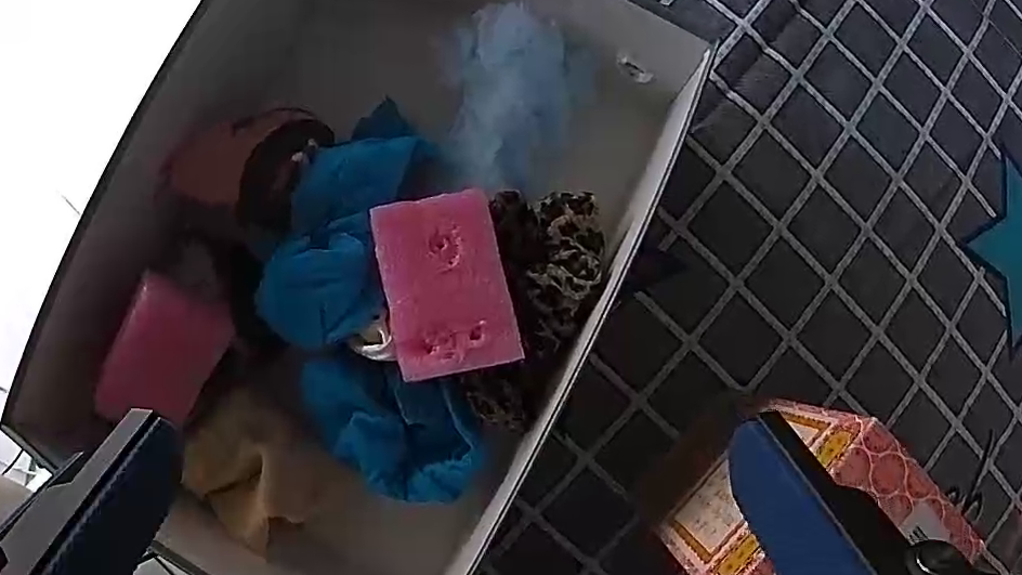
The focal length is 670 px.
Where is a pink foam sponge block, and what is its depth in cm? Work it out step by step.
Position in the image: (449, 306)
Endpoints: (429, 198), (462, 370)
Apparent size = √((462 − 429)² + (370 − 198)²) = 175 px
Real size ≈ 6.7 cm
Depth = focal length × real size ÷ apparent size = 670 × 6.7 ÷ 175 = 25.7 cm
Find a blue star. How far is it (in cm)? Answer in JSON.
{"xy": [1021, 243], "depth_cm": 31.2}
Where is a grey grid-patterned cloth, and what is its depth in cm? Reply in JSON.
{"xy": [919, 23], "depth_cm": 33.8}
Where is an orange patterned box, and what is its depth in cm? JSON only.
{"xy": [691, 502], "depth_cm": 24.0}
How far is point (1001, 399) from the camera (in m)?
0.299
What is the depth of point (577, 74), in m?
0.315
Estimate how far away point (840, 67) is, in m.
0.337
